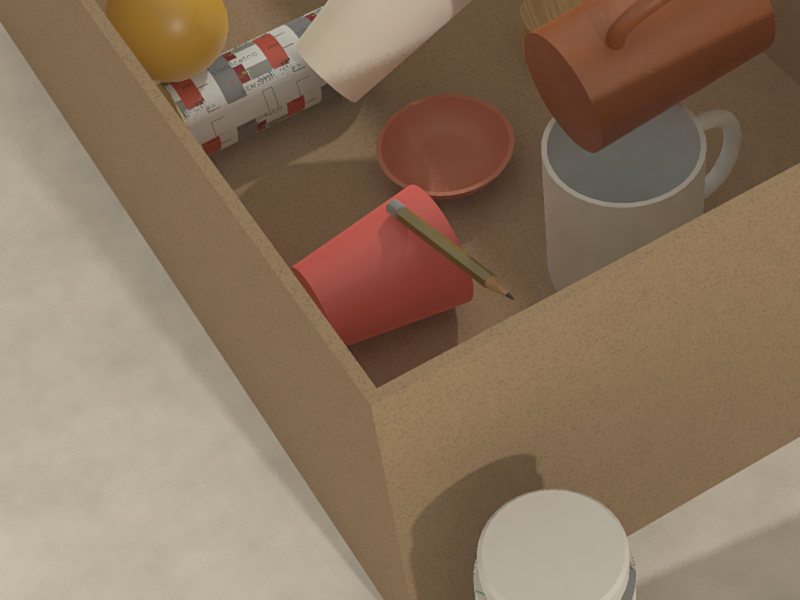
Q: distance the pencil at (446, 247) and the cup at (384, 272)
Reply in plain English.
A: distance from the pencil at (446, 247) to the cup at (384, 272) is roughly 4.5 cm
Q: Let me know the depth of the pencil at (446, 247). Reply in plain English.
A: The z-distance from the camera to the pencil at (446, 247) is 93.7 cm.
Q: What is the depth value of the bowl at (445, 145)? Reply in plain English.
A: The camera is separated from the bowl at (445, 145) by 109.6 cm.
